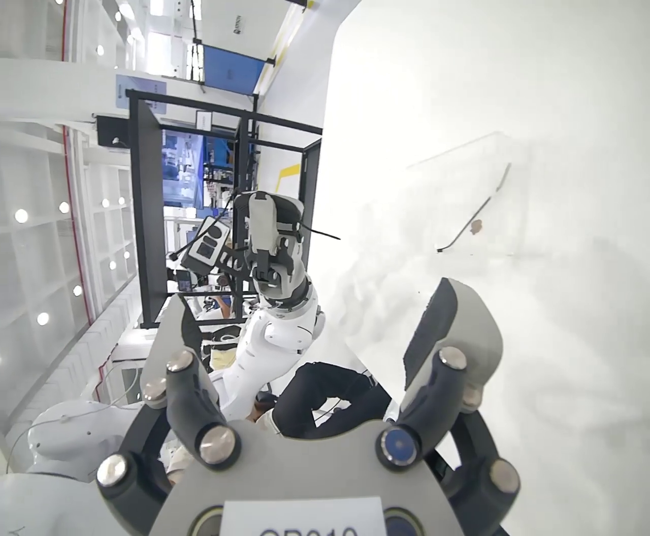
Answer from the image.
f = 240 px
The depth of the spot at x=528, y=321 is 19 centimeters.
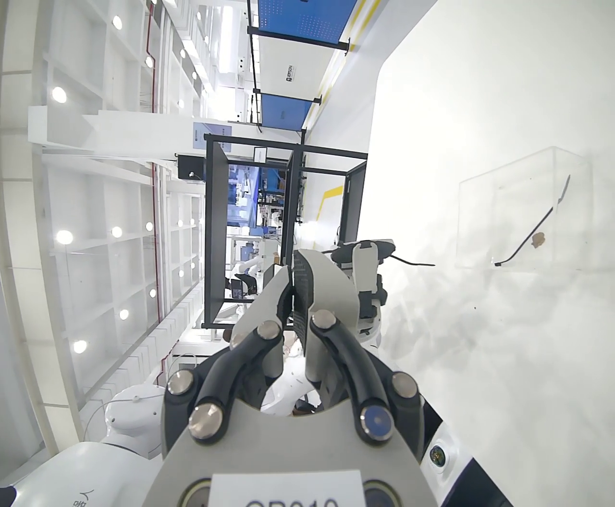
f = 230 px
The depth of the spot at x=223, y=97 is 466 centimeters.
